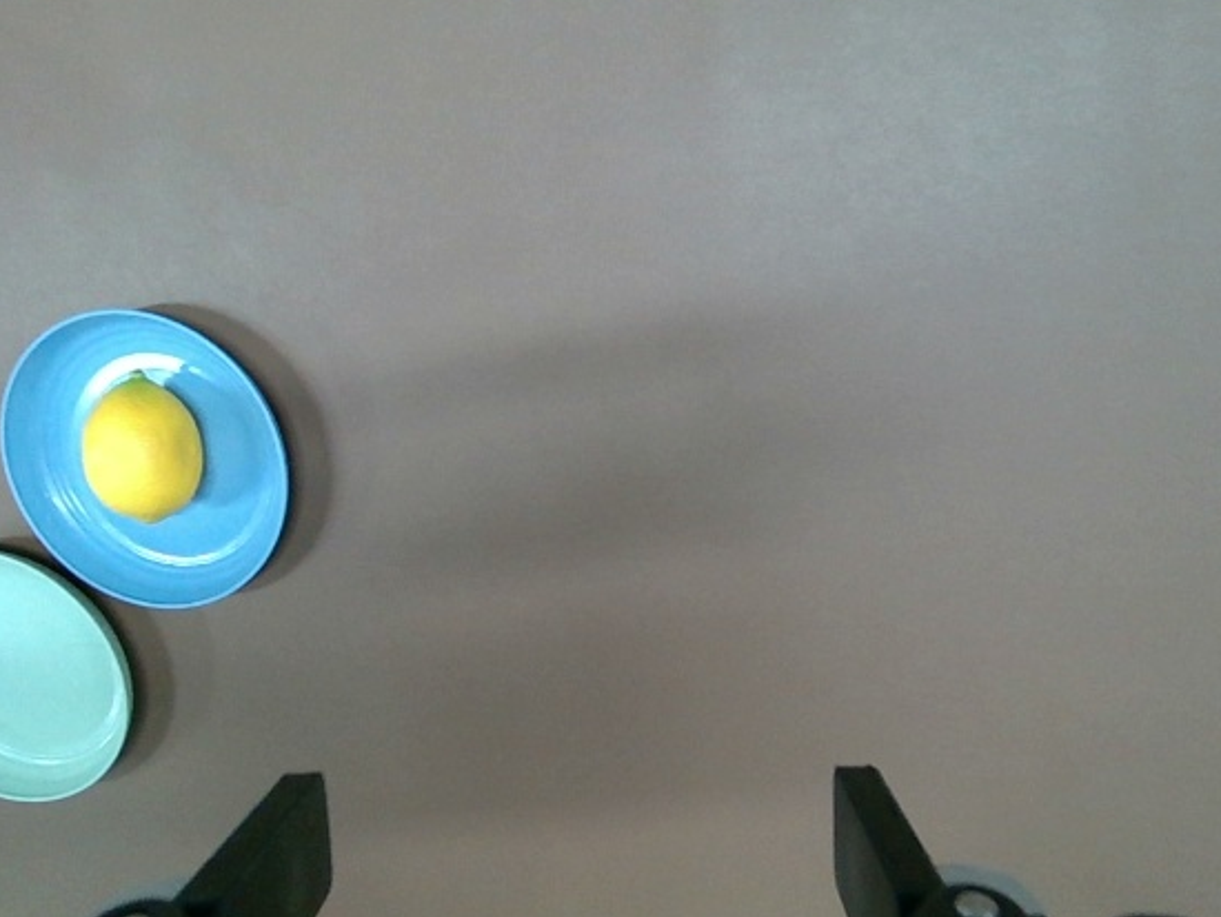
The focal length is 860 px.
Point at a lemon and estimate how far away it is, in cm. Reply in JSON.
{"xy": [143, 458], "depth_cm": 50.5}
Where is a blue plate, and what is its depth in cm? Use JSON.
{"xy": [183, 562], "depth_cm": 57.7}
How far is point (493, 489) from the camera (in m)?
0.545
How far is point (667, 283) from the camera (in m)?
0.495
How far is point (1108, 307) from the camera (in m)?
0.465
